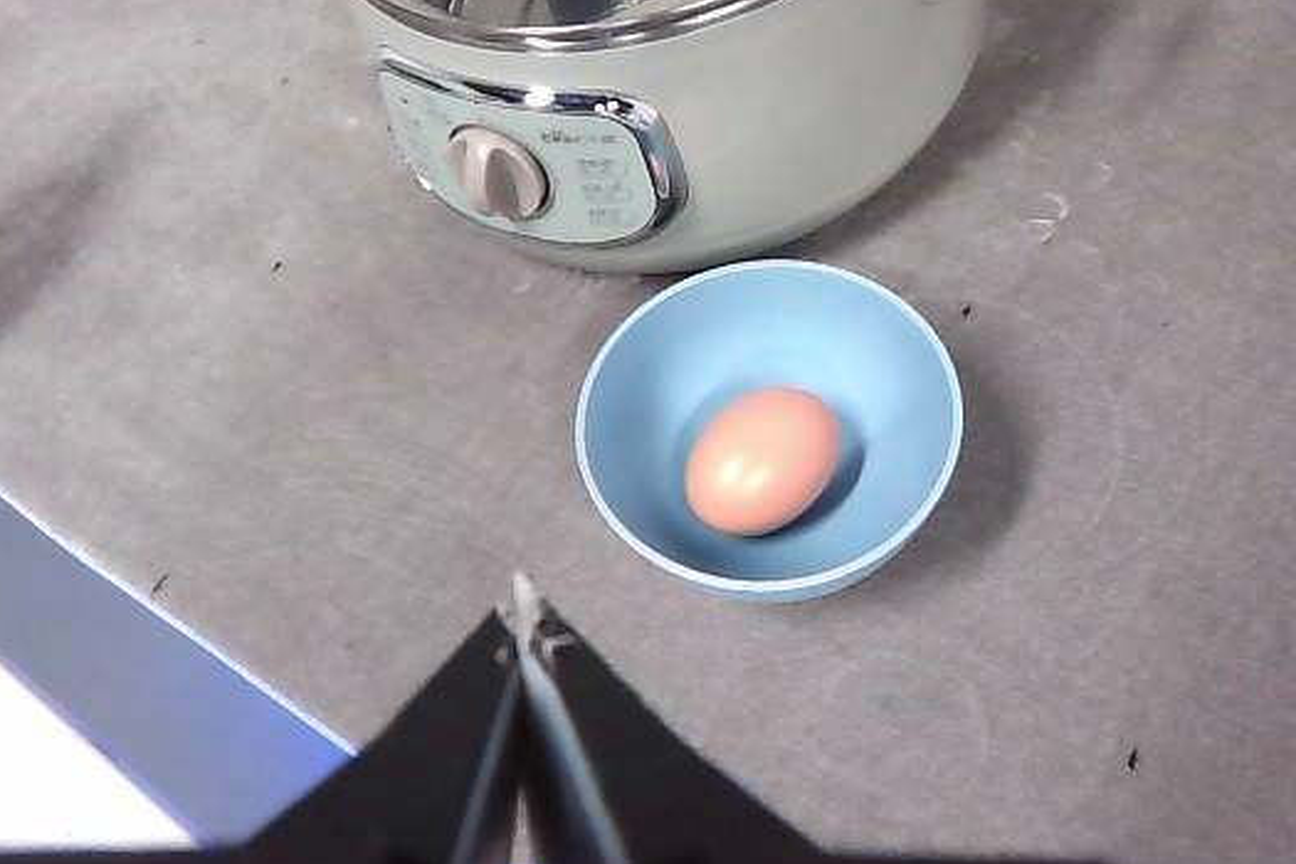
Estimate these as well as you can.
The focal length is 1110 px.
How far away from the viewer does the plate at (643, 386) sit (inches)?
15.4 in
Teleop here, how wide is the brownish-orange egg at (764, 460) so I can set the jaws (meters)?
0.043 m
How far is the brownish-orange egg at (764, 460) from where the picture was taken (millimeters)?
363 mm
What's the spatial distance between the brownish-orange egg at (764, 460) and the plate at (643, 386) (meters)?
0.052 m
